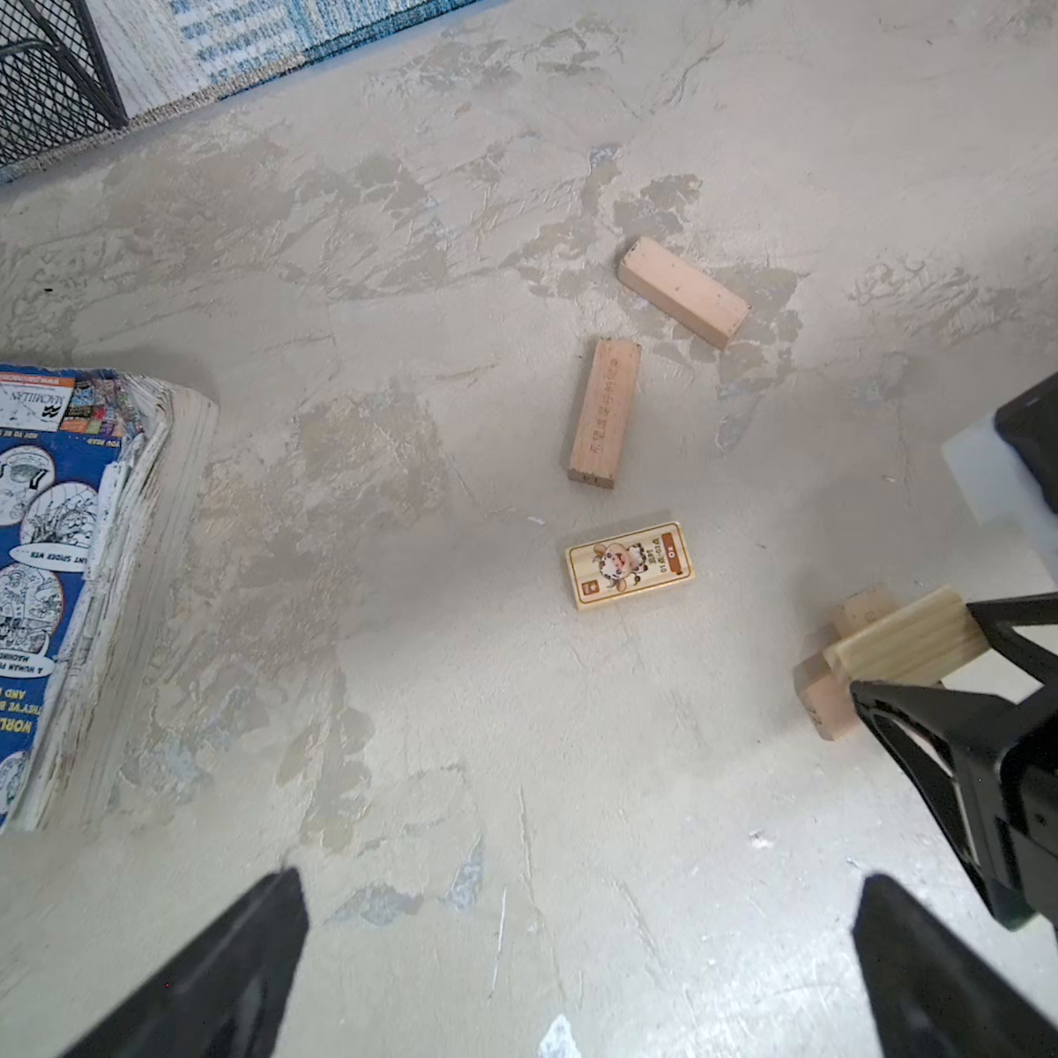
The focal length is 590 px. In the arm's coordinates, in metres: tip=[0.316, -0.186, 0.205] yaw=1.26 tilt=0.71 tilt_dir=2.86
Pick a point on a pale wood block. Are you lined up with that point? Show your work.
Pale wood block: at (681, 292)
Going straight down, the gripper lands at: (584, 730)
Error right in the picture ≈ 0.055 m
Error up in the picture ≈ 0.218 m
Picture right, in the arm's axes = (cos(yaw), sin(yaw)) = (cos(1.26), sin(1.26)) = (0.306, 0.952)
Picture up, in the arm's axes = (-sin(yaw), cos(yaw)) = (-0.952, 0.306)
Move = error right * picture right + error up * picture up = 0.055 * (0.306, 0.952) + 0.218 * (-0.952, 0.306) = (-0.191, 0.119) m
New position = tip + move = (0.316, -0.186) + (-0.191, 0.119) = (0.125, -0.067) m
Distance to move = sqrt((-0.191)^2 + 0.119^2) = 0.225 m
Lined up (within 0.02 m)? 0.225 >= 0.02, so no
